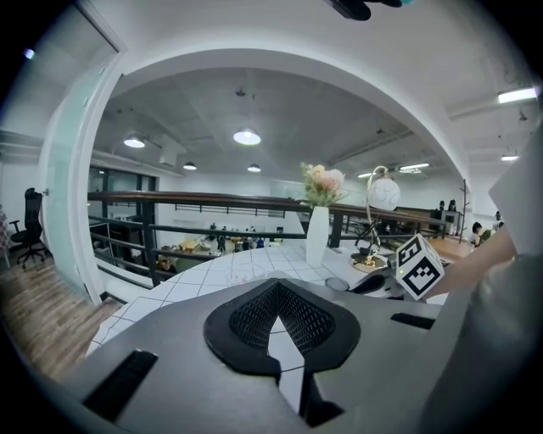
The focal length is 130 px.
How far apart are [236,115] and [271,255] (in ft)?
11.777

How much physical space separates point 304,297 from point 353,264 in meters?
0.460

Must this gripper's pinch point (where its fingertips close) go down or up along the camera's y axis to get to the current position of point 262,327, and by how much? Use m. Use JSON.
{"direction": "down", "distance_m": 0.029}

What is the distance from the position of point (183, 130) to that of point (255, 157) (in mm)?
2611

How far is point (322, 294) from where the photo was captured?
7.4 cm

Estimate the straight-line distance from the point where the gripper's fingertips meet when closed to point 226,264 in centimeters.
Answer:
33.0

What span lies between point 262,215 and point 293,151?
2837 mm

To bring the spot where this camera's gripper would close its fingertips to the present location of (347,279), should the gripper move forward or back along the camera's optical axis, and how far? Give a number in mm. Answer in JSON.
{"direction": "forward", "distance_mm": 235}

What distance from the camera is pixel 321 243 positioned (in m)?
0.418

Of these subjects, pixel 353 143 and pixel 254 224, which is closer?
pixel 353 143

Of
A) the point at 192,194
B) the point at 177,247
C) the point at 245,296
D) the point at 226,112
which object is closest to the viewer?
the point at 245,296

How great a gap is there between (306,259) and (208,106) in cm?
362.8

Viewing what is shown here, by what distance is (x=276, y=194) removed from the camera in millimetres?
5372

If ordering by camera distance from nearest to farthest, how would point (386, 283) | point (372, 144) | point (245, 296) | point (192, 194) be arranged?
point (245, 296), point (386, 283), point (192, 194), point (372, 144)

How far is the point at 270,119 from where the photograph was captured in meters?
2.884

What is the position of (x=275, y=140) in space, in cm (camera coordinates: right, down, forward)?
(0.7, -250.0, 385.1)

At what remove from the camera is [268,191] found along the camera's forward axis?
17.358ft

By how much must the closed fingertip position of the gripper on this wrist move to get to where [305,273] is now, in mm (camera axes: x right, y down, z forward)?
(88, 125, 268)

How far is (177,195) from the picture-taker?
0.657m

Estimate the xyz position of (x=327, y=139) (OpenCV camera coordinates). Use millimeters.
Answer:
(1633, -2433, 3541)

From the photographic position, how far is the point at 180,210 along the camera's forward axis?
15.637 ft

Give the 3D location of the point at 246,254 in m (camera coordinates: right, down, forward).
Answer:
(-0.108, 0.145, 0.471)

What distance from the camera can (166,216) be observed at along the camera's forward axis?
4.551 m

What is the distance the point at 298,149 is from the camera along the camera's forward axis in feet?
14.210

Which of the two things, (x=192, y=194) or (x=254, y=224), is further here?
(x=254, y=224)

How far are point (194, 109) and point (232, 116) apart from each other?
0.943 m

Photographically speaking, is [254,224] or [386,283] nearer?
[386,283]
